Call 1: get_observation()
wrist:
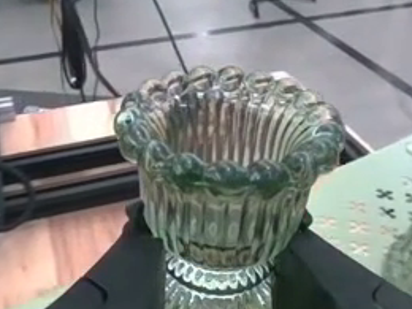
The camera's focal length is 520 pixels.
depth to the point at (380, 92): 2517 mm
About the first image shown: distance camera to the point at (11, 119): 539 mm
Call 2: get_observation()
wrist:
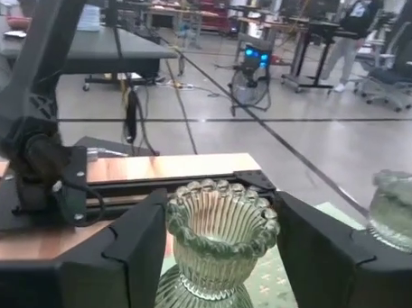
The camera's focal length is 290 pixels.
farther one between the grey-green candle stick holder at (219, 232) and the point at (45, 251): the point at (45, 251)
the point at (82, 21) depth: 987 mm
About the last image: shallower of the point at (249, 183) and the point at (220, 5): the point at (249, 183)
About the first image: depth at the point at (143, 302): 68 mm
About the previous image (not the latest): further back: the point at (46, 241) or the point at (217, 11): the point at (217, 11)
